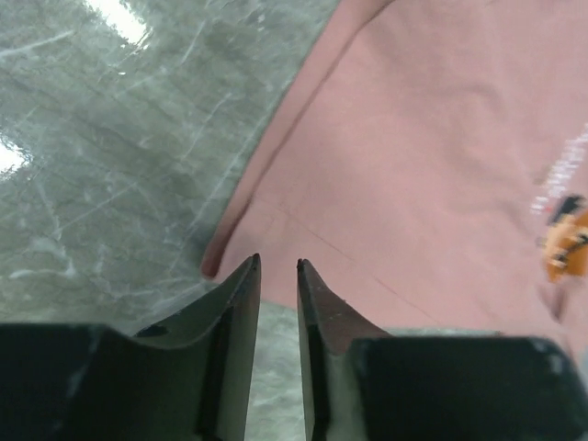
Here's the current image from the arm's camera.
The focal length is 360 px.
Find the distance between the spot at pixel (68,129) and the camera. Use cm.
14.7
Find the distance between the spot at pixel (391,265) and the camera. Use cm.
27.6
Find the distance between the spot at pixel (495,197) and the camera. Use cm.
31.1
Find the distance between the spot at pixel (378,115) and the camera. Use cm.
22.0
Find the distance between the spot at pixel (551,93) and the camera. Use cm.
29.8
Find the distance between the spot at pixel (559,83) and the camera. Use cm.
29.9
